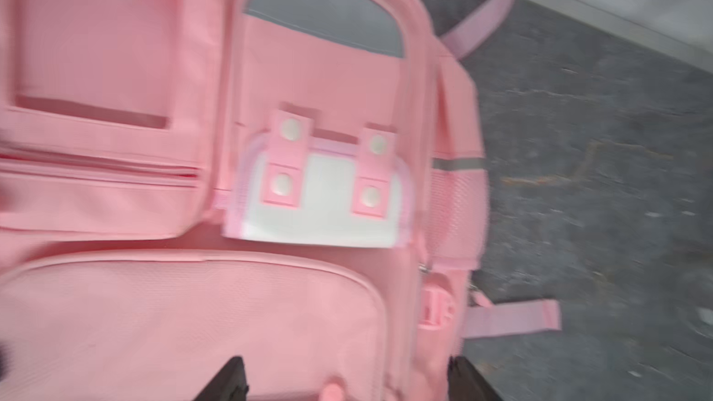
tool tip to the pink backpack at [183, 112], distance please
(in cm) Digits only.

15.3

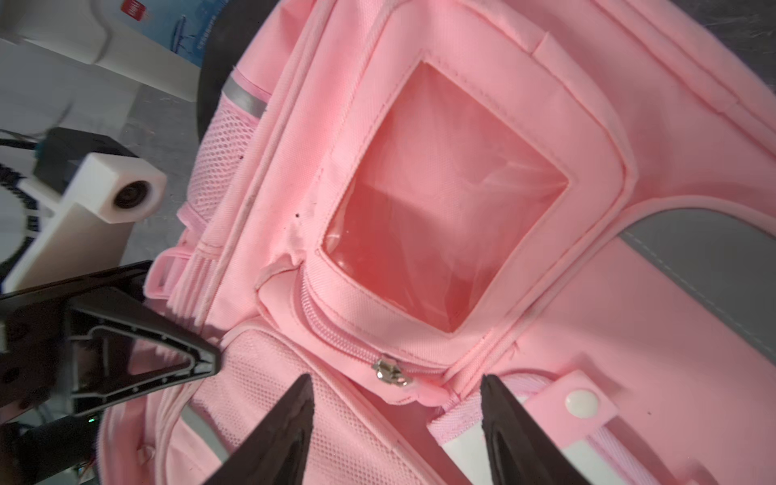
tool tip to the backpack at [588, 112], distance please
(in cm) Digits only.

11.5

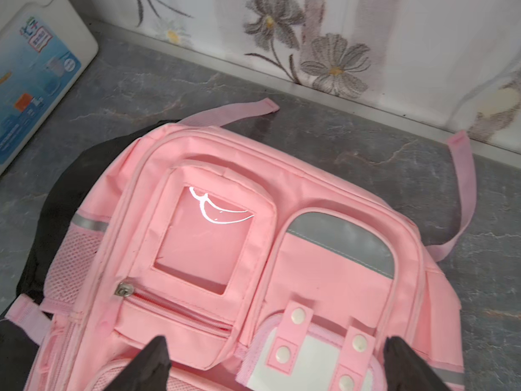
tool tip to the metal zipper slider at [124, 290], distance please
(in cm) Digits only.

19.9

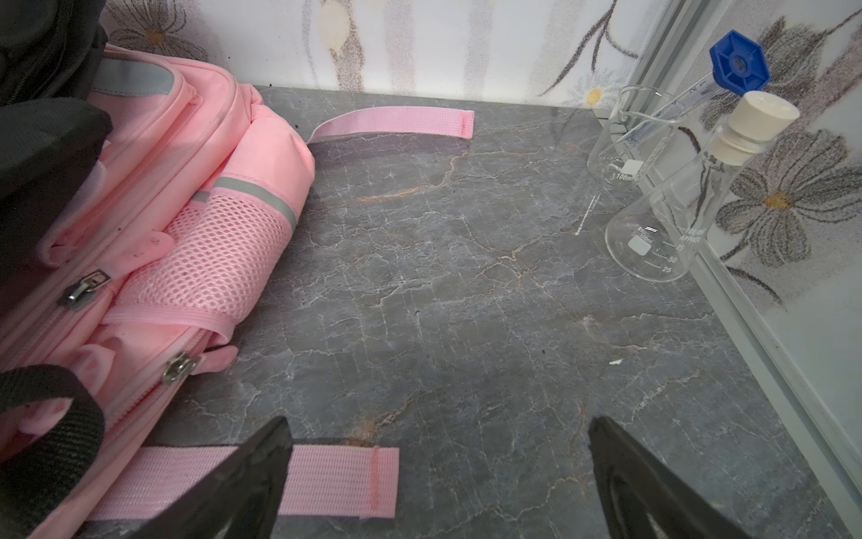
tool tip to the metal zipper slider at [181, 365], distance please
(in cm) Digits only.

12.6

